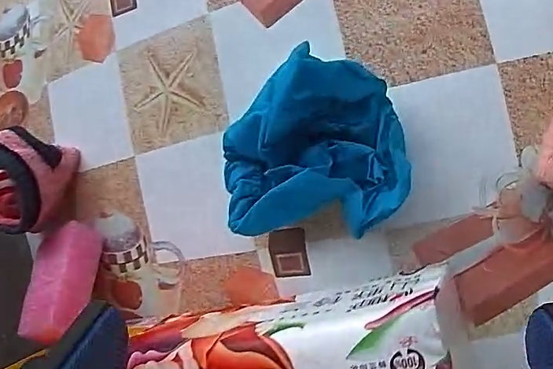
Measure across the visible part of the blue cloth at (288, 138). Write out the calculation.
Actual span ≈ 7.6 cm
Opposite edges: (222, 137), (405, 141)
Span in the image = √((405 − 222)² + (141 − 137)²) = 183 px
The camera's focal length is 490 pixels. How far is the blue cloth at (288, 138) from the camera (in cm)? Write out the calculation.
Depth = focal length × actual span / span in the image = 490 × 7.6 / 183 = 20.3 cm
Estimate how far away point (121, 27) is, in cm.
25.9
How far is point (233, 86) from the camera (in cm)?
24.1
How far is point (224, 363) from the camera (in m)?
0.18
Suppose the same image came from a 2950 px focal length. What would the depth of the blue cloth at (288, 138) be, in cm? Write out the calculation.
Depth = focal length × actual span / span in the image = 2950 × 7.6 / 183 = 122.5 cm
